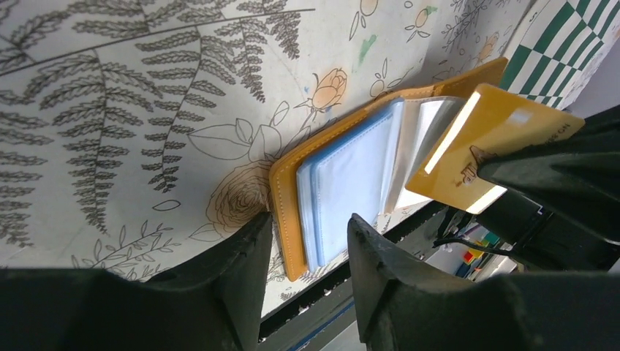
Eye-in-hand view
Question: If you cut the photo in half but wanted to keep the part of the card holder seen at (459, 85), which half would you keep, right or left? Answer in JSON.
Answer: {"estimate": "right"}

Question: If a printed copy of the photo were rotated by 180 degrees twice, where would the card holder seen at (459, 85) be, right or left? Answer in JSON.
Answer: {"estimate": "right"}

